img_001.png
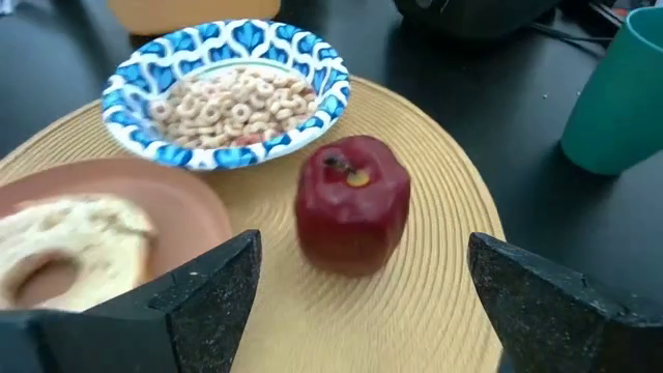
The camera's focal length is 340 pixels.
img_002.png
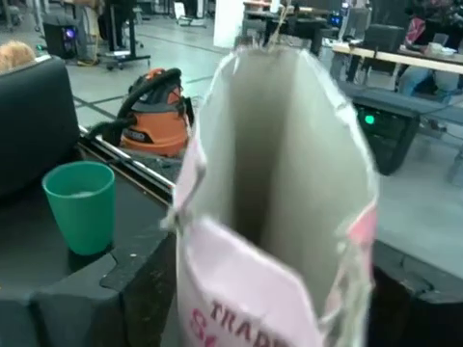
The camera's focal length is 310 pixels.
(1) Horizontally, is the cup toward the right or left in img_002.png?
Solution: left
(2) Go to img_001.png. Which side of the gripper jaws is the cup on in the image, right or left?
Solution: right
